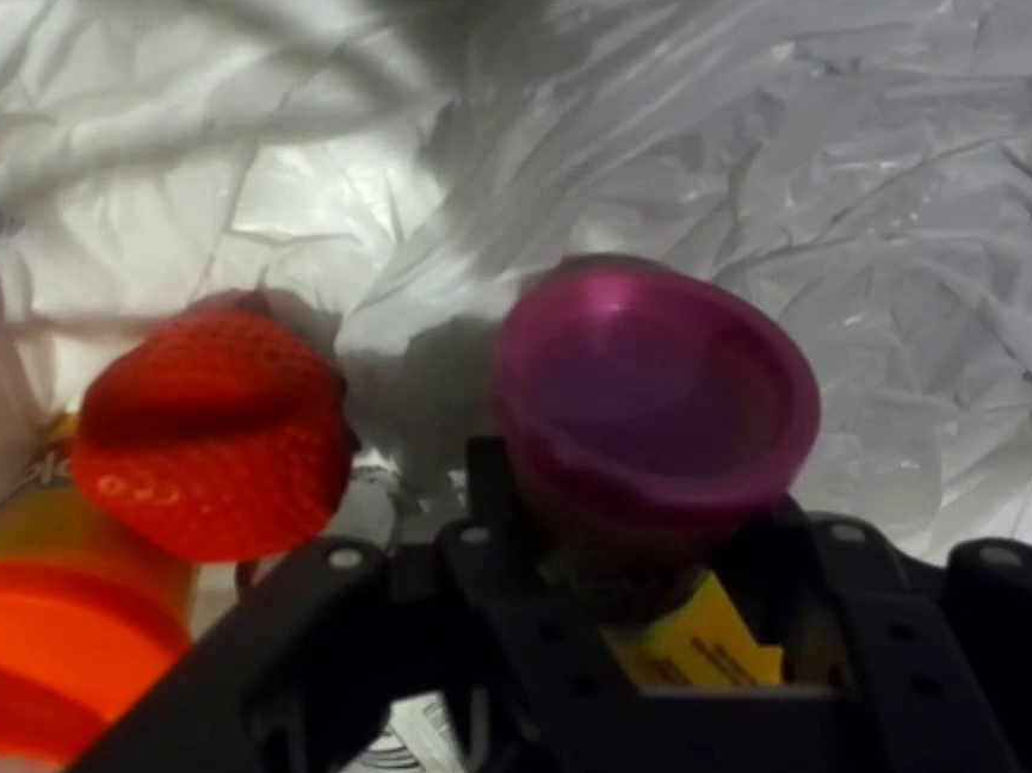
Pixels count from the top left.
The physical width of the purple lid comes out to 51 mm.
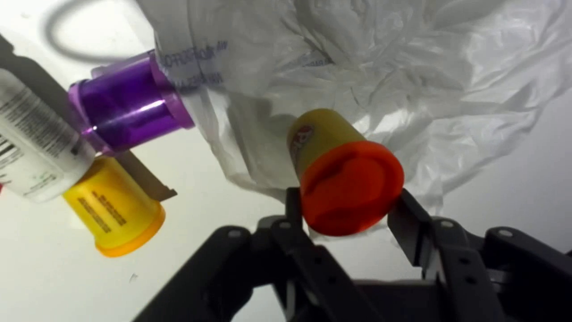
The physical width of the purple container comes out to 56 mm.
